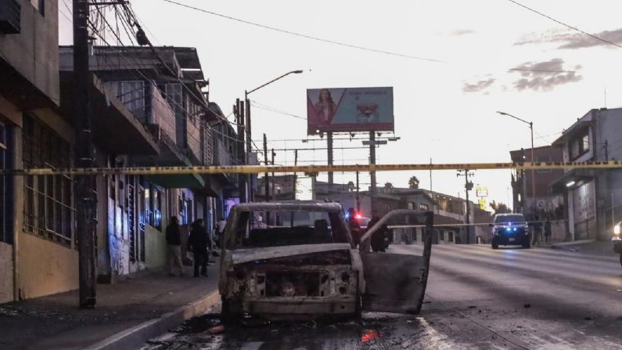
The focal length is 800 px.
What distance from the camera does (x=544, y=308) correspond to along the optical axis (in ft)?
38.3

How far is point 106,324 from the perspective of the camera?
1061 cm

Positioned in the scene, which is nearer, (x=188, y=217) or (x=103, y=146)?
(x=103, y=146)

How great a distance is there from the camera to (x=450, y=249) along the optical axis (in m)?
43.6

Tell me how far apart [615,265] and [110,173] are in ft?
58.1

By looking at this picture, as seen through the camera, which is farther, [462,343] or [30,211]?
[30,211]

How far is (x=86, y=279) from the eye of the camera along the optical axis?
12539 mm

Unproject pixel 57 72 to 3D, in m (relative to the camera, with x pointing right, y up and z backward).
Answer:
(-4.57, 1.85, -14.56)

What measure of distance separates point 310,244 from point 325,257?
0.69m

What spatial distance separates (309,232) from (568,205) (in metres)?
54.9

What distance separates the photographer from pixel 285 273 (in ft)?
35.0

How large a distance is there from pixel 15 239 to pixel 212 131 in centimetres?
2696

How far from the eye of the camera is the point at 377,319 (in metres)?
11.6

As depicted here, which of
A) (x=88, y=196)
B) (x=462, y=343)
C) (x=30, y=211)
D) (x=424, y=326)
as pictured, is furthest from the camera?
(x=30, y=211)

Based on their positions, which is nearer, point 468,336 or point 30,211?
point 468,336

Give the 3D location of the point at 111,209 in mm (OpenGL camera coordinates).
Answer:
(-5456, -941, -22077)

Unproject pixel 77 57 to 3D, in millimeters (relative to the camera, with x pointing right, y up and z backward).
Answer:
(-3627, 1827, -12551)

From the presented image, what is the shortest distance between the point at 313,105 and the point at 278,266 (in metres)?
63.2

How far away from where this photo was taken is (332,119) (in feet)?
238

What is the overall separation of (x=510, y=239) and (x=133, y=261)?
25.6 meters

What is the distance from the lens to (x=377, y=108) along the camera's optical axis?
72.1 metres

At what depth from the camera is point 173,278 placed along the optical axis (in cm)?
2260

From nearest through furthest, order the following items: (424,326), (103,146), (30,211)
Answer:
(424,326)
(30,211)
(103,146)
